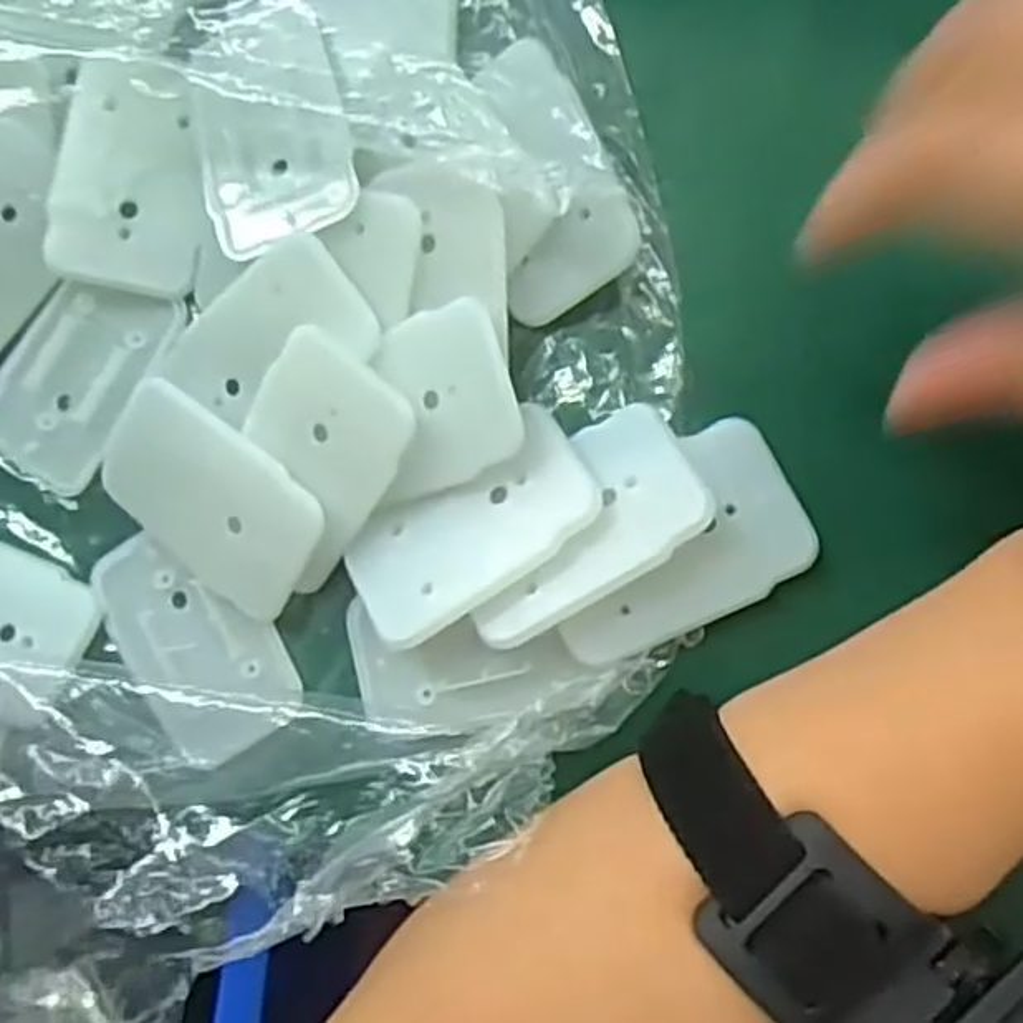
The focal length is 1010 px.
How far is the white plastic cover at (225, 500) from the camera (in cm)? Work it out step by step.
Edge pixels: (113, 427), (304, 569)
Actual size ≈ 6.5 cm
Size in the image = √((304 − 113)² + (569 − 427)²) = 238 px
Depth = focal length × actual size ÷ size in the image = 1010 × 6.5 ÷ 238 = 27.6 cm
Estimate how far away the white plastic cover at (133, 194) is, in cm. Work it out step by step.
Edge pixels: (124, 62), (124, 291)
Actual size ≈ 6.4 cm
Size in the image = 291 − 62 = 229 px
Depth = focal length × actual size ÷ size in the image = 1010 × 6.4 ÷ 229 = 28.2 cm
